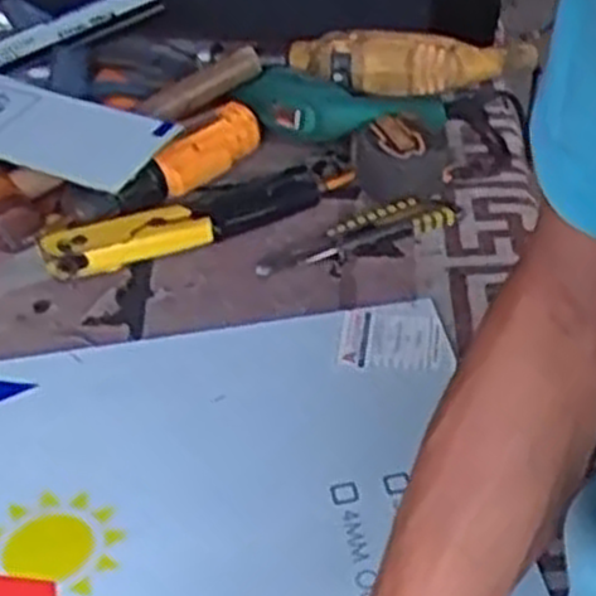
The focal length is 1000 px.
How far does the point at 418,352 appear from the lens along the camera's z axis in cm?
74.8

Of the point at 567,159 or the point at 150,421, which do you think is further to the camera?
the point at 150,421

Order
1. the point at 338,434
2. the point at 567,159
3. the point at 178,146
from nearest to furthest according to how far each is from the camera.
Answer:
the point at 567,159
the point at 338,434
the point at 178,146

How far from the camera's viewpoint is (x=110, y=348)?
2.499ft

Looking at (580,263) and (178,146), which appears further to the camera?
(178,146)

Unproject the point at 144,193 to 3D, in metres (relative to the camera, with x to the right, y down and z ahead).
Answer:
(-0.127, -0.087, 0.864)

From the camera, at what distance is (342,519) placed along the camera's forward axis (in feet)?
2.102

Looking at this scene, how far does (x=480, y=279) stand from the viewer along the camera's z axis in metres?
0.808

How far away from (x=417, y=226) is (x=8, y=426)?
1.194 feet

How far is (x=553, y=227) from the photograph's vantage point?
0.398 metres

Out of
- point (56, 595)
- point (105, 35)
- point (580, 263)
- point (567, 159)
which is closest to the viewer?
point (567, 159)

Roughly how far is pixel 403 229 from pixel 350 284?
75 mm

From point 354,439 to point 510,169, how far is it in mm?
355

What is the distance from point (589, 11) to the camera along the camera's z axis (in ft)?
1.081

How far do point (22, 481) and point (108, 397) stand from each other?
85mm

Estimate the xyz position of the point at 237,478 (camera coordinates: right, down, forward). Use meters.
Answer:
(-0.040, 0.121, 0.676)

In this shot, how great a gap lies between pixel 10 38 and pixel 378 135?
1.214 feet

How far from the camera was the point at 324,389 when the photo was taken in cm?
72.9

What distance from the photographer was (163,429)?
709 mm

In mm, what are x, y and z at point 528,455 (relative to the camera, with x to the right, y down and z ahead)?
(96, 66, 408)

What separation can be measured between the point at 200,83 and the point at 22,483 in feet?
1.317

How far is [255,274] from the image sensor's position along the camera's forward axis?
822 millimetres

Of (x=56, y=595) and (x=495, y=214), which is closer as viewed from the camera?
(x=56, y=595)
